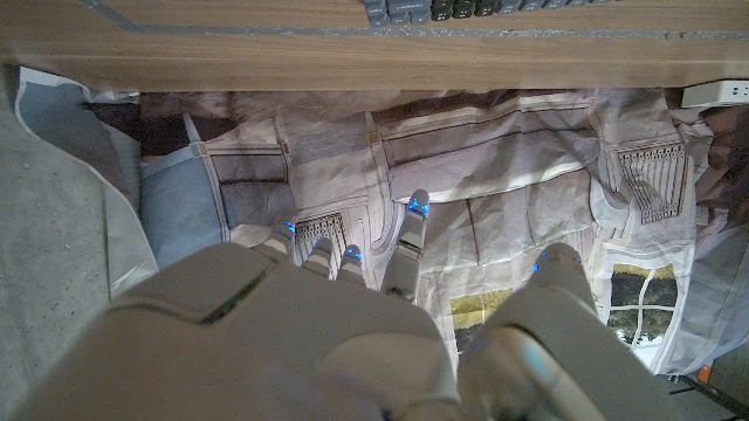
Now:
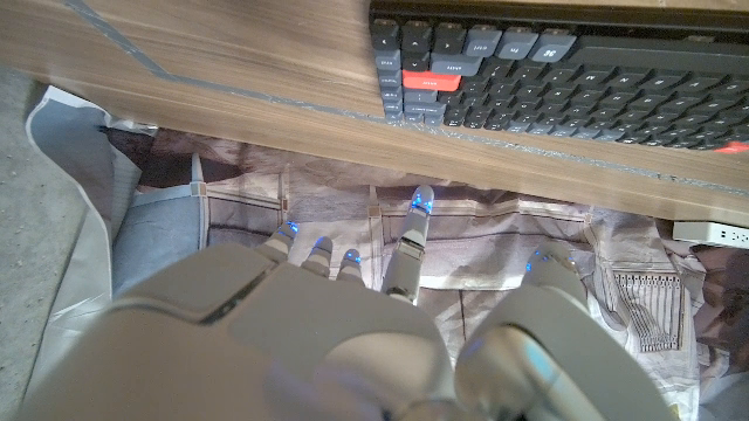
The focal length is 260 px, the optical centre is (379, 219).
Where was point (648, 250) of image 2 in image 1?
[655, 124]
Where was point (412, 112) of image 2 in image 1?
[397, 13]
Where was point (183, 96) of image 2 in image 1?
[156, 49]
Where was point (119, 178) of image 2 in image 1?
[121, 153]
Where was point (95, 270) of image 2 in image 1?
[132, 242]
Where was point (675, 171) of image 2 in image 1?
[684, 25]
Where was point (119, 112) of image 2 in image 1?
[97, 83]
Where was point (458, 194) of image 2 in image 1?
[456, 103]
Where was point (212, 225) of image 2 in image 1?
[222, 182]
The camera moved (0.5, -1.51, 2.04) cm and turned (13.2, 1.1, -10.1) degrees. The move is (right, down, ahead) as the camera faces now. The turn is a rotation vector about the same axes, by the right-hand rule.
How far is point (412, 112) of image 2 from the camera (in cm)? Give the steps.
In image 1: (397, 13)
Lens distortion: small, but non-square pixels can throw off triangulation
Depth: about 23.5 cm
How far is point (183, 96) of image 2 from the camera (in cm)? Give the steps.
In image 1: (156, 49)
Lens distortion: small, but non-square pixels can throw off triangulation
Depth: about 34.4 cm
